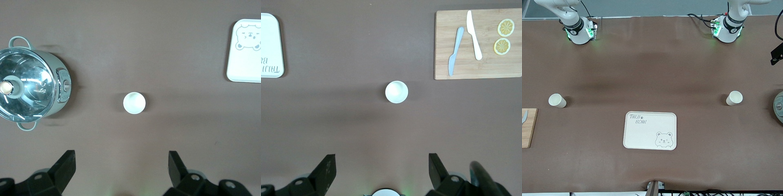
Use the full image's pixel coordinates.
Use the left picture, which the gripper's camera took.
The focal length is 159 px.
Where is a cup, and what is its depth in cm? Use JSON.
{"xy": [134, 102], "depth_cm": 54.6}
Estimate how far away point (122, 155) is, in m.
0.671
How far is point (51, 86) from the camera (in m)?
0.576
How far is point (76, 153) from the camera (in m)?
0.679
